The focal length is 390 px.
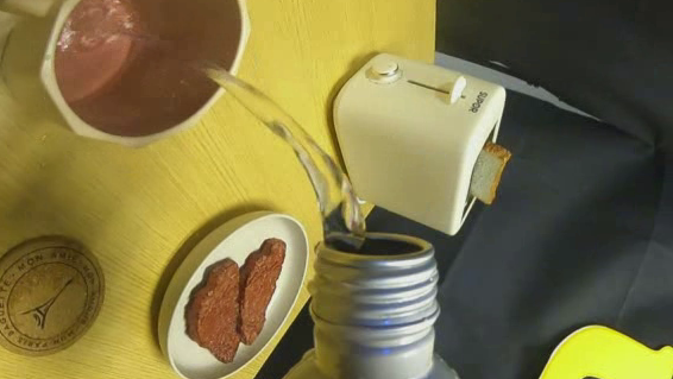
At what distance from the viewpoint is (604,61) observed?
684mm

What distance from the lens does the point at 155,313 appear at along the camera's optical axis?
0.934 ft

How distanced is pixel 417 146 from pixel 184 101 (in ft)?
0.85

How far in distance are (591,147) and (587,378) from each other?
60.9 cm

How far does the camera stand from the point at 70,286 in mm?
201

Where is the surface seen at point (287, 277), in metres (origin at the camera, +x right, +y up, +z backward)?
(-0.058, -0.114, -0.436)

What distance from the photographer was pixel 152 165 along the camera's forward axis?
9.63 inches

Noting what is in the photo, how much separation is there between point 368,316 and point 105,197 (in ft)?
0.69

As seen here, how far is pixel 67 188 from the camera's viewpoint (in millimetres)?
188

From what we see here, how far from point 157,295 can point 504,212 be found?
2.143ft

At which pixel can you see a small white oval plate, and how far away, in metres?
[233,297], 0.352 metres

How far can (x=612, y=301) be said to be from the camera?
1.947ft

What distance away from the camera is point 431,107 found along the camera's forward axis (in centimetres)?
35.9

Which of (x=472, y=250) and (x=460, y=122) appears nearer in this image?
(x=460, y=122)

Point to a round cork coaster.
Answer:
[42, 295]

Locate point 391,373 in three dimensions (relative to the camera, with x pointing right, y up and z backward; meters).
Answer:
(0.012, -0.046, -0.076)

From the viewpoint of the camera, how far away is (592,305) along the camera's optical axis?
23.43 inches

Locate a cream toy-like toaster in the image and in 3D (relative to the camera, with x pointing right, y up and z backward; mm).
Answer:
(416, 138), at (73, 57, -360)

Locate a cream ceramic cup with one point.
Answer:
(144, 48)
